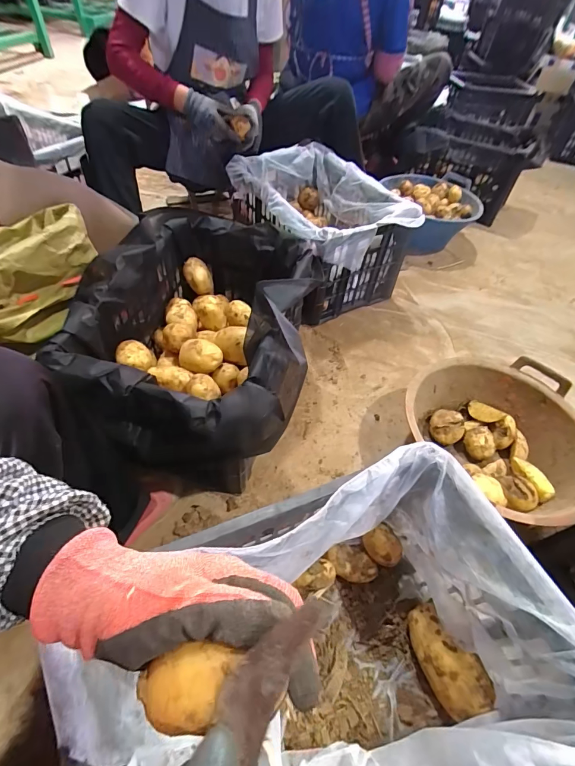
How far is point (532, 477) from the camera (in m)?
0.77
